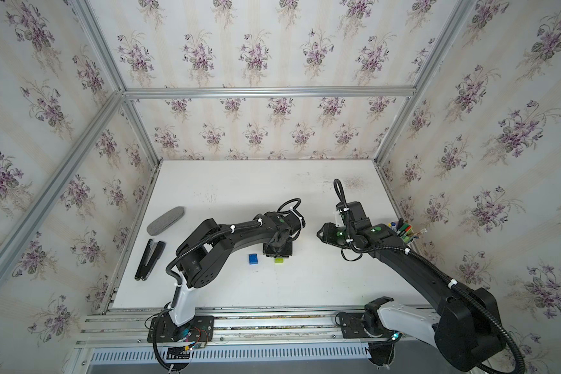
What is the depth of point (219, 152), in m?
1.224
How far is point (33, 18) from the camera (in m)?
0.596
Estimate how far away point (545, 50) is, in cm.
56.6
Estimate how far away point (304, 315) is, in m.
0.779
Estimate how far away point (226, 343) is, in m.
0.718
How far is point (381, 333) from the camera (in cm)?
68.2
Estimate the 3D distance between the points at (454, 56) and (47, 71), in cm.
126.4
